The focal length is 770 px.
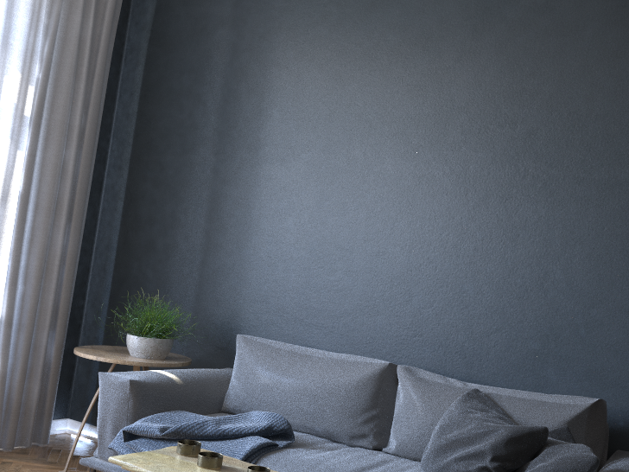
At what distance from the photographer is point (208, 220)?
14.4 ft

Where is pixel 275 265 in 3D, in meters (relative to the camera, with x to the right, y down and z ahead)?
(-0.21, 0.16, 4.10)

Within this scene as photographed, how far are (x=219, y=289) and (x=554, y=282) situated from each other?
1851 mm

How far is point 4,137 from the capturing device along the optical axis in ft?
13.1

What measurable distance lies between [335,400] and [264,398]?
1.21 feet

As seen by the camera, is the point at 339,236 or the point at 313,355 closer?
the point at 313,355

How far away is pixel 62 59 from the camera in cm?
430

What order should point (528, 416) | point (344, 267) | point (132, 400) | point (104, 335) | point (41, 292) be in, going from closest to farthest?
1. point (528, 416)
2. point (132, 400)
3. point (344, 267)
4. point (41, 292)
5. point (104, 335)

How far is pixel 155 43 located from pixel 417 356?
2.57 metres

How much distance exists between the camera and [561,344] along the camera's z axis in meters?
3.27

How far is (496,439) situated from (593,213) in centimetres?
115

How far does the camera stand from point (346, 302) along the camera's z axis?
384 cm

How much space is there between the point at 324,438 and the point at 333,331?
610 mm

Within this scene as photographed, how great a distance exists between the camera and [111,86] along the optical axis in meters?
4.84

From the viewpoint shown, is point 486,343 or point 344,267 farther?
point 344,267

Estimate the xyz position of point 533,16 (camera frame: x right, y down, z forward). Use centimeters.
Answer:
(102, -102, 350)

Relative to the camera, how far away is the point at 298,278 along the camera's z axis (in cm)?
401

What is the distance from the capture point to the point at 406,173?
375 centimetres

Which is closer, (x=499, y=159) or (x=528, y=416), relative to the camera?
(x=528, y=416)

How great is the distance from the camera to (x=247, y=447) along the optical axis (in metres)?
3.02

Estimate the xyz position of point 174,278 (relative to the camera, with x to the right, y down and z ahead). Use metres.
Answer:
(-0.80, 0.25, 4.46)

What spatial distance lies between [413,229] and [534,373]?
2.90 feet

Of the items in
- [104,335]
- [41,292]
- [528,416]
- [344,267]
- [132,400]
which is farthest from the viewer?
[104,335]
